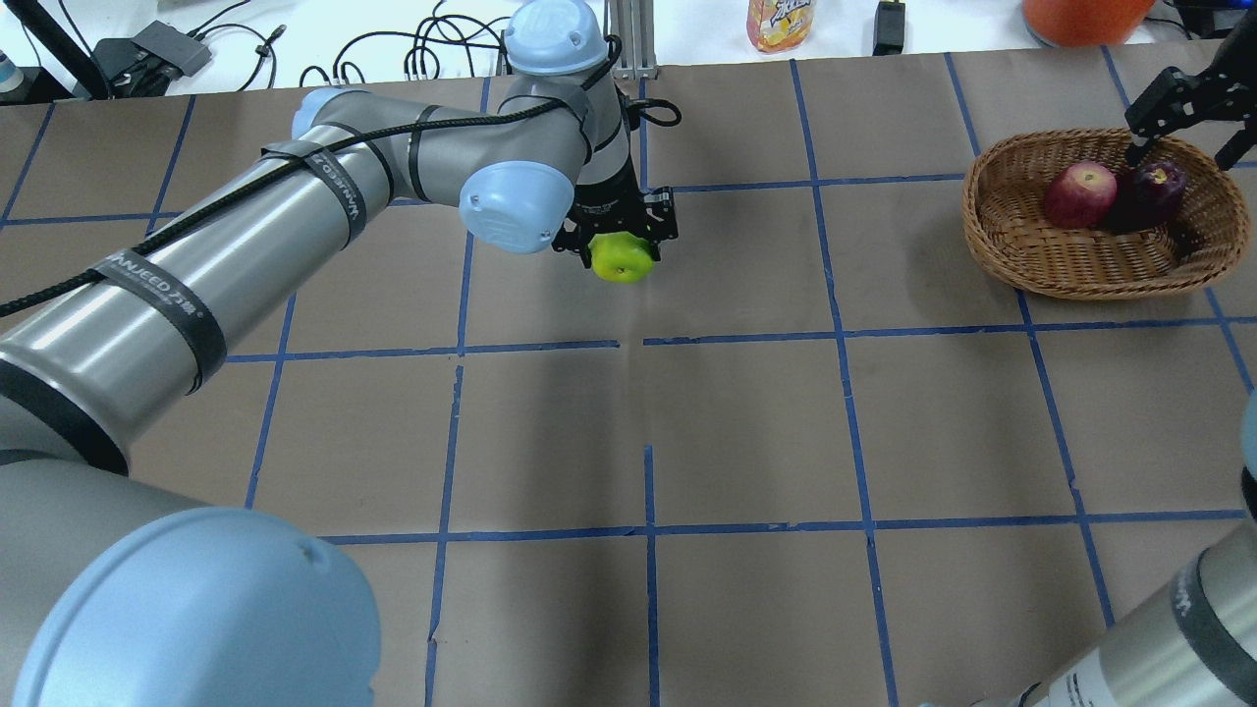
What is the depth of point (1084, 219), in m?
0.87
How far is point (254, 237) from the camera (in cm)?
40.3
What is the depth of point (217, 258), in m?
0.38
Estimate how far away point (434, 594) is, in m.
0.77
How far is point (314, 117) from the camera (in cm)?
52.0
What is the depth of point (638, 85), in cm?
105.2
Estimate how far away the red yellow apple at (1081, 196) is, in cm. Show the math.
Endpoints: (1081, 163), (1081, 229)
Real size: about 8.2 cm
Size in the image = 229 - 163 = 66 px
Focal length: about 690 px
Depth = focal length * real size / size in the image = 690 * 8.2 / 66 = 85.7 cm
